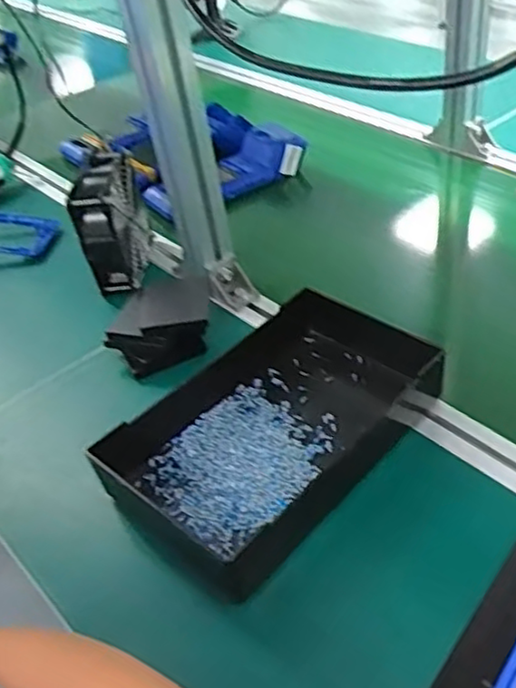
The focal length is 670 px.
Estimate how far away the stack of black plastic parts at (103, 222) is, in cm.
73.2
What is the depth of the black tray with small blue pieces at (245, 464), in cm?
56.4
